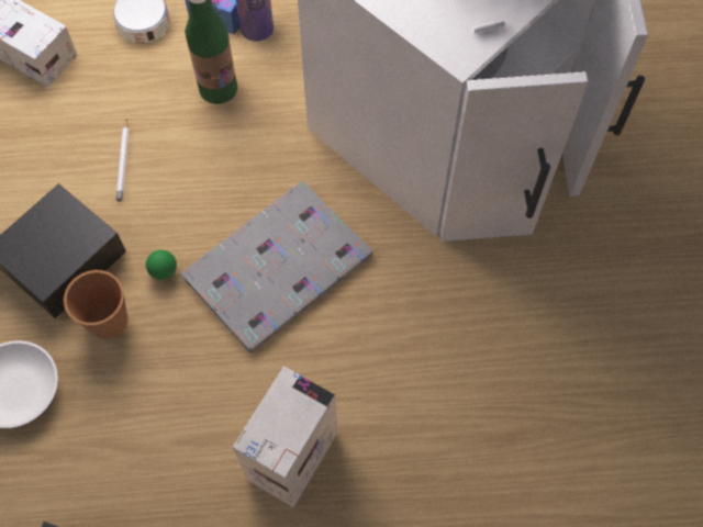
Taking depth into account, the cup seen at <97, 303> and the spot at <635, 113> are 0.84 m apart.
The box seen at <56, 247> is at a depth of 1.32 m.
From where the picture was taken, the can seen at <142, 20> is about 1.51 m away.
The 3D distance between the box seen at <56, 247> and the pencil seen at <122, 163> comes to 0.18 m.
